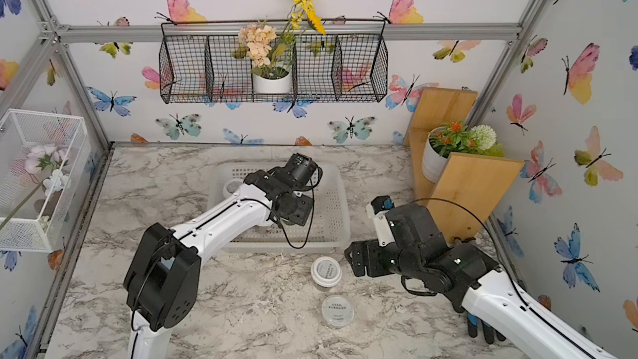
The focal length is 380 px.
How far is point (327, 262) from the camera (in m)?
0.887
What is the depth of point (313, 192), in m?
0.778
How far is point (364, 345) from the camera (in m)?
0.842
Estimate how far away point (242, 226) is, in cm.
60.5
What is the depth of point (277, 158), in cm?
120.6
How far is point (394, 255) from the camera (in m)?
0.665
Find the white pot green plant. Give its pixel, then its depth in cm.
(451, 137), 91.5 cm
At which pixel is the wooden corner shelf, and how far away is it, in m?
(471, 188), 0.851 m
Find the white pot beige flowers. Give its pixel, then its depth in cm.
(271, 73), 94.0 cm
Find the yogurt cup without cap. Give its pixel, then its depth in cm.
(338, 311), 83.5 cm
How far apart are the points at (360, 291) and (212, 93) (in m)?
0.631
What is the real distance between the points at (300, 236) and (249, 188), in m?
0.416
